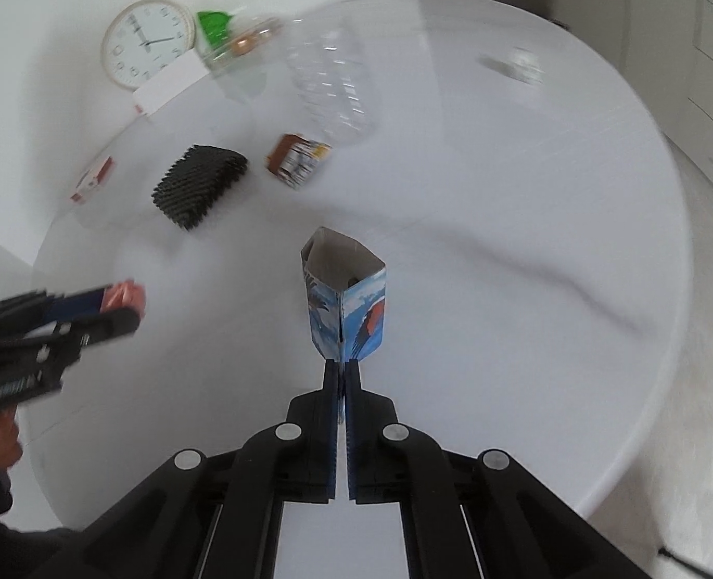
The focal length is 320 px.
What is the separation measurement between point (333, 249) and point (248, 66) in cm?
61.0

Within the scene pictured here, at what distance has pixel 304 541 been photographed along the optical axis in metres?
0.15

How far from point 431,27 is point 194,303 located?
1.722ft

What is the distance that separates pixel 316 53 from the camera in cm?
18.6

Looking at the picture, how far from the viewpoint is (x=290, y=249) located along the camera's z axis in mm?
244

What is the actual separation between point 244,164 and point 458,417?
0.30 m

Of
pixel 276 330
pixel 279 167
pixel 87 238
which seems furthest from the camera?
pixel 87 238

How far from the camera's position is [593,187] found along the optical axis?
0.19 meters

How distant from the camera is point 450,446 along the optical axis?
0.505ft

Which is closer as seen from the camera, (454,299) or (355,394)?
(355,394)

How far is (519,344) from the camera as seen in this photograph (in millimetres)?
166

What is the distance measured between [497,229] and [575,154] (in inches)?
4.62

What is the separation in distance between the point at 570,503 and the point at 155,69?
990mm

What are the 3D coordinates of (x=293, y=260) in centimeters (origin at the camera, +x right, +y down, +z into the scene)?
(-4.7, -2.2, 23.9)

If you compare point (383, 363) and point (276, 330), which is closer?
point (383, 363)

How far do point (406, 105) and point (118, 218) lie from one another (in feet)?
1.42

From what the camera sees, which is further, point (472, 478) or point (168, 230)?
point (168, 230)

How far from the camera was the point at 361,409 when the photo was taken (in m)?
0.10

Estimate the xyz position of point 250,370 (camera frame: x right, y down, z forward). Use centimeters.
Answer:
(-7.3, 5.6, 20.8)

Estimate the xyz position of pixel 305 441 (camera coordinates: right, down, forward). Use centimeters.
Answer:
(-1.3, 4.0, 7.7)

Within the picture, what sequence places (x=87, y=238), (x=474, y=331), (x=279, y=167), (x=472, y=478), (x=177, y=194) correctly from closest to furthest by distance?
(x=472, y=478)
(x=474, y=331)
(x=279, y=167)
(x=177, y=194)
(x=87, y=238)

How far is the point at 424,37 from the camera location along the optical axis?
1.194 ft

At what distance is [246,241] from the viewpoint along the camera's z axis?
10.38 inches
